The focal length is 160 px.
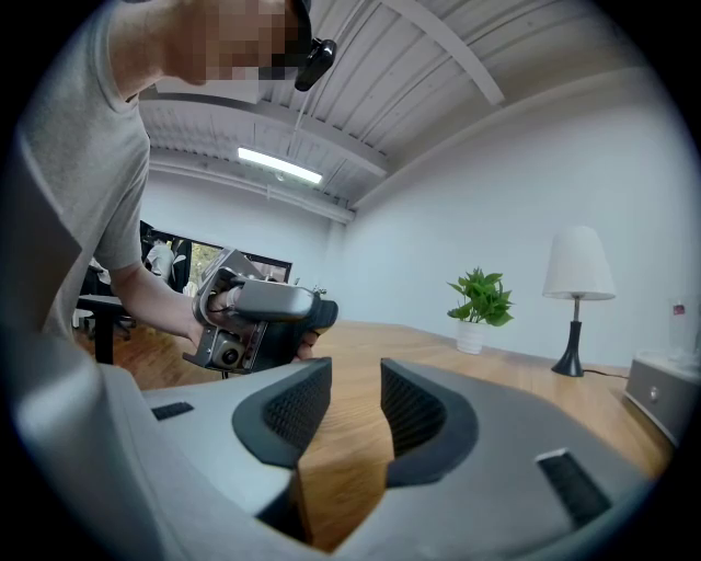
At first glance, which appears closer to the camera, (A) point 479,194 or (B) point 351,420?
(B) point 351,420

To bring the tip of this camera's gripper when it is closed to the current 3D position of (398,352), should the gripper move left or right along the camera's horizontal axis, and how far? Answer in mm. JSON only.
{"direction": "right", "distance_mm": 129}

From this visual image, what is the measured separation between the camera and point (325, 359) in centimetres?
10.4

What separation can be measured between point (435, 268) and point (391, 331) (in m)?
0.937

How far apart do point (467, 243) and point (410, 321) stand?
848 millimetres

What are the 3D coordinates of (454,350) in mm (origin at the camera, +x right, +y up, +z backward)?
(335, -239, -465)

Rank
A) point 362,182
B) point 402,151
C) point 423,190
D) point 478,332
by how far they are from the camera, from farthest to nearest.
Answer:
point 362,182, point 402,151, point 423,190, point 478,332

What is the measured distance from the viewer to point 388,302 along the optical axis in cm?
180.5

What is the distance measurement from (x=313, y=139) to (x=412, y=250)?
181.2 centimetres

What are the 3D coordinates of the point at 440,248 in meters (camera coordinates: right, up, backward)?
(0.790, 0.256, -1.347)

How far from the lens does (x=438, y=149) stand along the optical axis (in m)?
1.433

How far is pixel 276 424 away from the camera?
0.052 metres

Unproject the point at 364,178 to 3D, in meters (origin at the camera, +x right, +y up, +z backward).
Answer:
(0.220, 1.699, -2.585)

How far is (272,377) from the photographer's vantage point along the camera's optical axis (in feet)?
0.240

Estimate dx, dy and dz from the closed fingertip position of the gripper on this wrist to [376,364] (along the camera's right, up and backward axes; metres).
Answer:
(0.056, -0.118, -0.195)

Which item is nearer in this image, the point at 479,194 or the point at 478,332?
the point at 478,332

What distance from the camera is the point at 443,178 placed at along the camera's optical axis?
55.00 inches

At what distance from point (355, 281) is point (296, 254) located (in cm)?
139.3

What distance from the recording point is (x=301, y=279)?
318.2 cm

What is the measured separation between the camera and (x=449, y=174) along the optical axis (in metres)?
1.334

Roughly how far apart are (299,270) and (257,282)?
10.374 ft

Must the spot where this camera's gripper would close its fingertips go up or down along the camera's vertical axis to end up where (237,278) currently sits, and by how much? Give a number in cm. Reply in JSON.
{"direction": "up", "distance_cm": 5.1}

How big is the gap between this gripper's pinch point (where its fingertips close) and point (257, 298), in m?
0.088

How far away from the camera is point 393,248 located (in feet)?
6.255

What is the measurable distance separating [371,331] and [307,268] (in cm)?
279.5

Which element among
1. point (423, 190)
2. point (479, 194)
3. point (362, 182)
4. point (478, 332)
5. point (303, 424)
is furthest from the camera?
point (362, 182)

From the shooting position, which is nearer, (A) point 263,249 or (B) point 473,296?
(B) point 473,296
